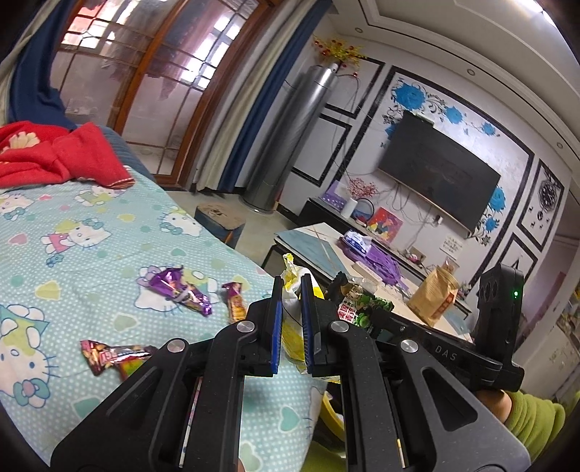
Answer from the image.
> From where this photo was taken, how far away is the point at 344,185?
approximately 2.38 m
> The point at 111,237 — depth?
approximately 0.26 m
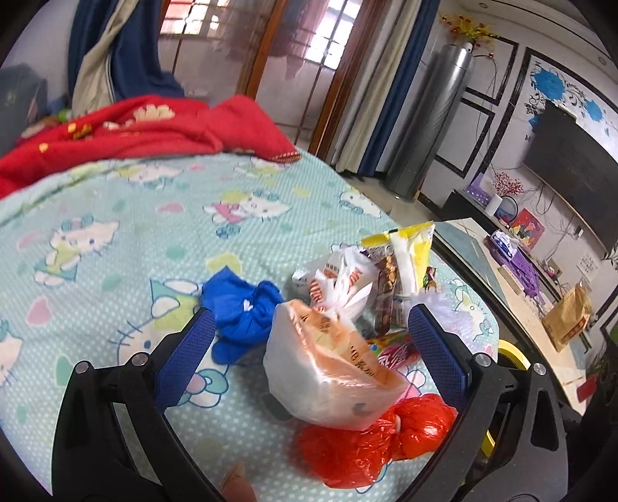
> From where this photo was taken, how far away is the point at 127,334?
approximately 0.13 m
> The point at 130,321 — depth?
approximately 0.14 m
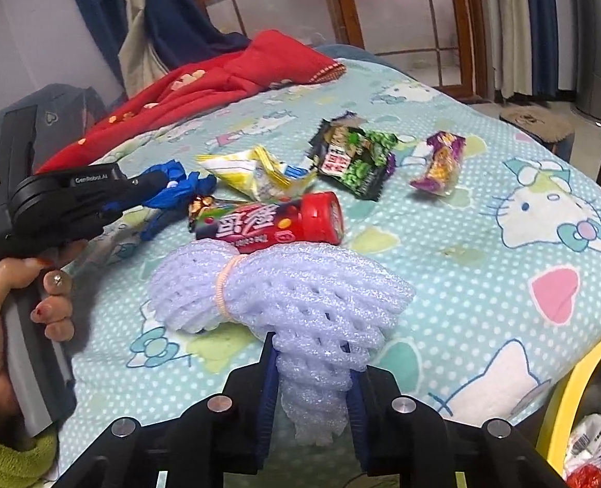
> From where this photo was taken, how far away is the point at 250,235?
approximately 0.19 m
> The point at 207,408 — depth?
approximately 0.07 m
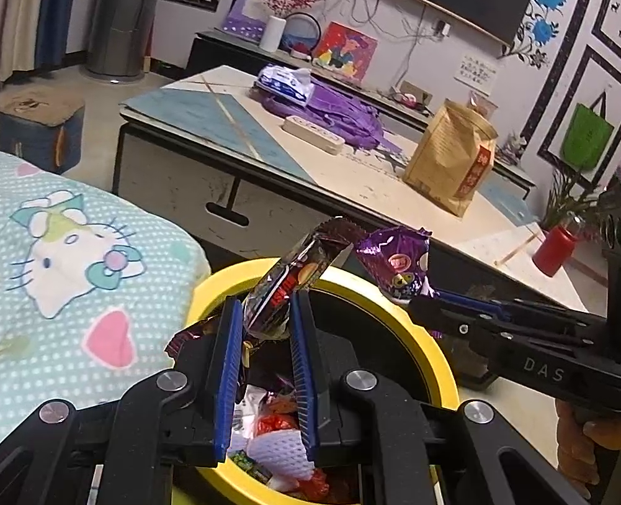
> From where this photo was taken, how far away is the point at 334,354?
approximately 0.10 m
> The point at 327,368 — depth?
approximately 0.09 m
